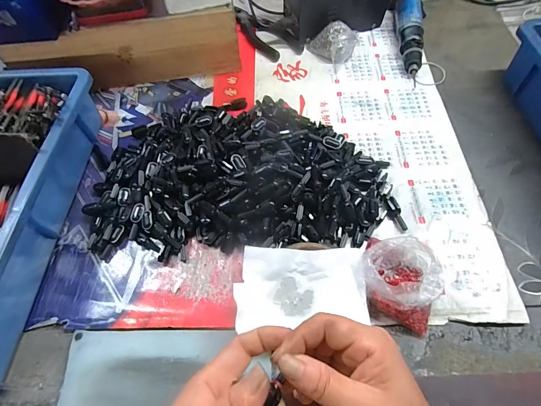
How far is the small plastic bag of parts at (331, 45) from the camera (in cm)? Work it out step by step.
Endpoints: (319, 33), (351, 56)
True span ≈ 6.3 cm
Apparent span = √((351 − 319)² + (56 − 33)²) = 39 px
Focal length ≈ 310 px
Depth = focal length × true span ÷ apparent span = 310 × 6.3 ÷ 39 = 50.1 cm
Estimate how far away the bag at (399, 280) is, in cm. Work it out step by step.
Endpoints: (411, 236), (411, 332)
True span ≈ 9.6 cm
Apparent span = 332 − 236 = 96 px
Depth = focal length × true span ÷ apparent span = 310 × 9.6 ÷ 96 = 31.0 cm
